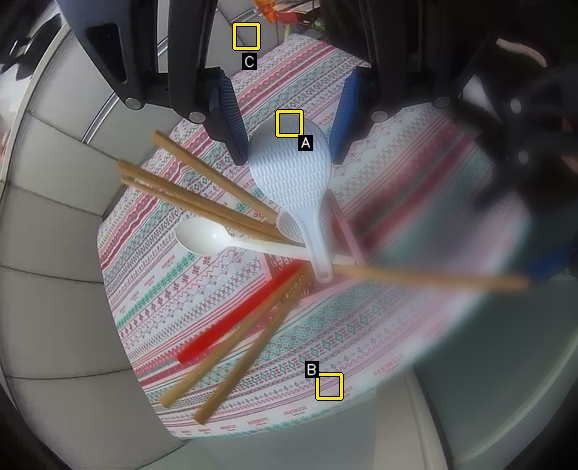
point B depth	21.5 cm
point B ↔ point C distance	103.6 cm
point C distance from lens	65.3 cm
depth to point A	12.1 cm
